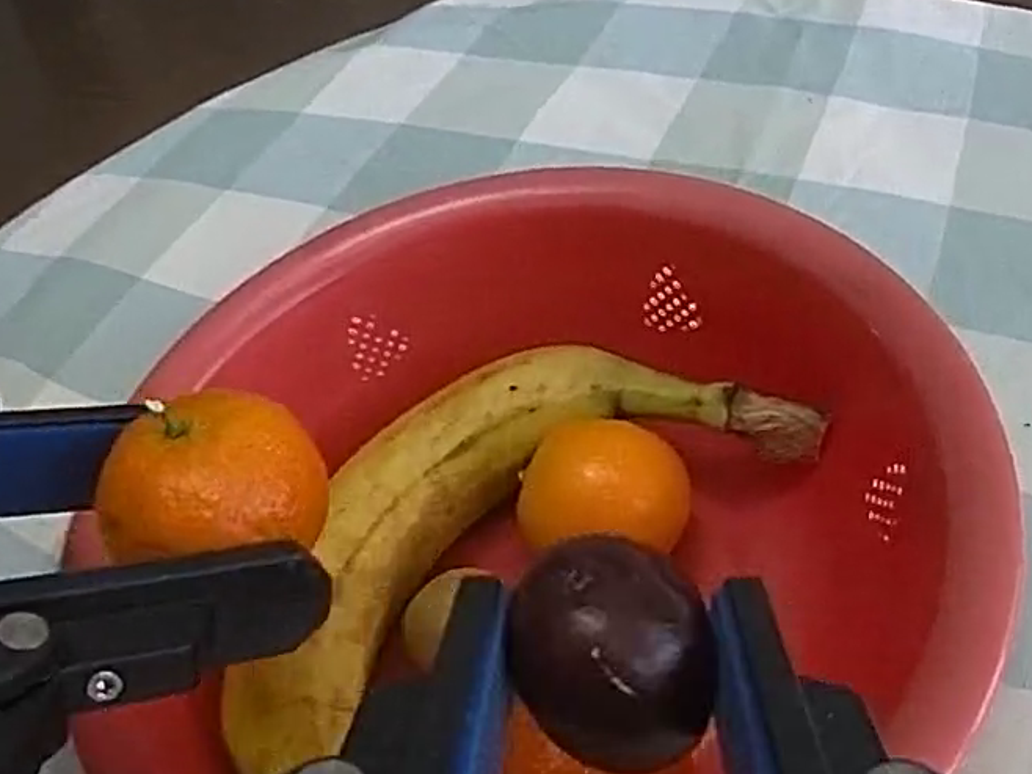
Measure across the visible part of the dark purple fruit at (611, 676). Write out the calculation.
True size ~ 2.9 cm
Opposite edges: (611, 537), (611, 771)
Apparent size = 771 - 537 = 234 px
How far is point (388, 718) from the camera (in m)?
0.092
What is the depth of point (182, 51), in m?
1.616
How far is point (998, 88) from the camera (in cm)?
34.3
